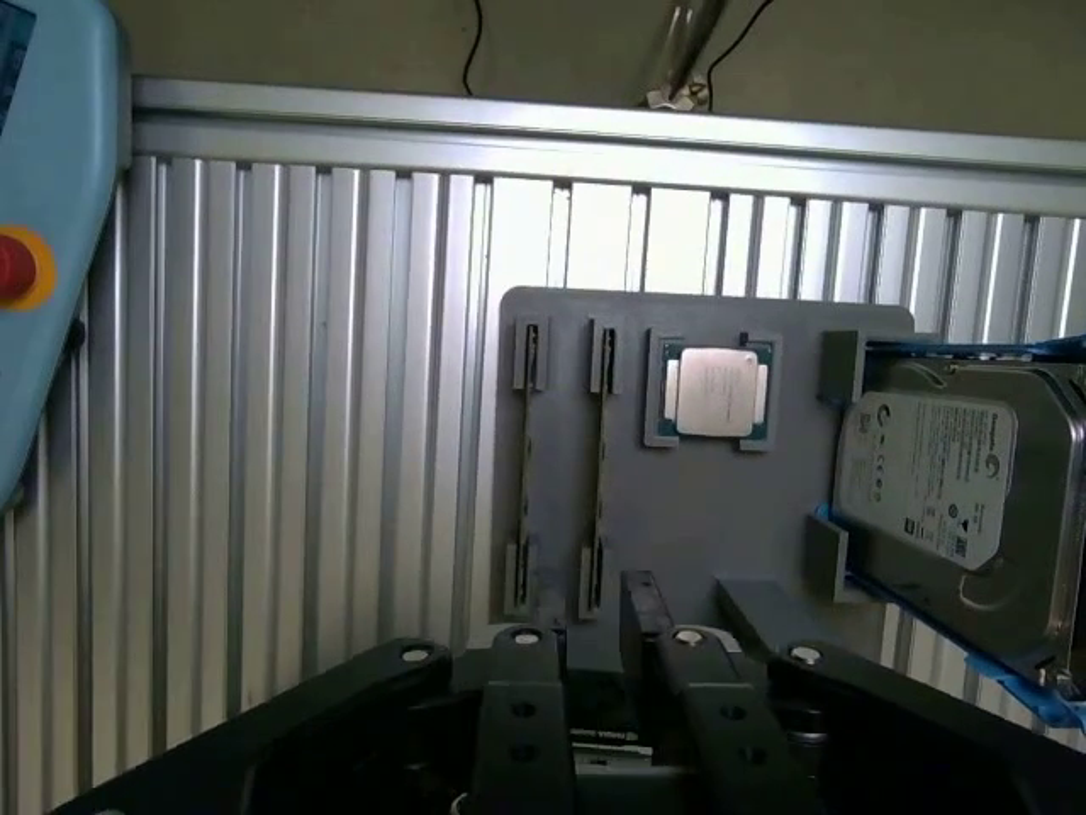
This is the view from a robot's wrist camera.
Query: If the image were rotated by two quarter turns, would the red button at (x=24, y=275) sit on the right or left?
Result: Right.
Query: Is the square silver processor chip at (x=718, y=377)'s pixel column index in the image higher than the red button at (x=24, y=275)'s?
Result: Yes.
